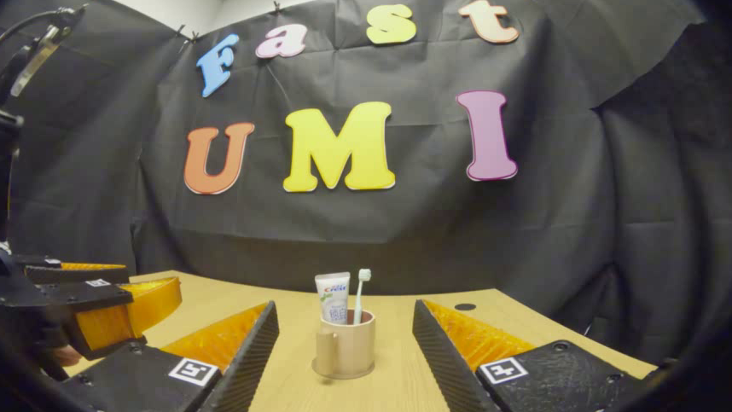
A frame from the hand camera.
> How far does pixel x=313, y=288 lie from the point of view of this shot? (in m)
0.793 meters.
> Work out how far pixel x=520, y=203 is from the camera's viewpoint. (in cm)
67.1 centimeters.
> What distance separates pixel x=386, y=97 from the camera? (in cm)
83.1 centimeters.
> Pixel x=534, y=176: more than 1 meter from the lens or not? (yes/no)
No.
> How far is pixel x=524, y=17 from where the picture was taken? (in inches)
27.4 inches.
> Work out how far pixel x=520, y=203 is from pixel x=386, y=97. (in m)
0.563 meters.
